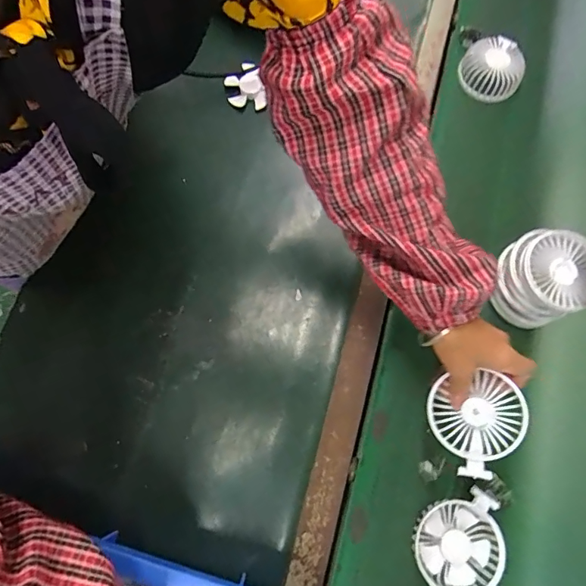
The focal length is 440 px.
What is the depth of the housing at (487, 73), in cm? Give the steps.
Opposite edges: (457, 69), (525, 69)
True span ≈ 10.2 cm
Span in pixels = 525 − 457 = 68 px
Depth = focal length × true span ÷ span in pixels = 440 × 10.2 ÷ 68 = 66.0 cm
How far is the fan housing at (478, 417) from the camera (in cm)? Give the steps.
Opposite edges: (481, 369), (481, 479)
True span ≈ 11.0 cm
Span in pixels = 479 − 369 = 110 px
Depth = focal length × true span ÷ span in pixels = 440 × 11.0 ÷ 110 = 44.0 cm
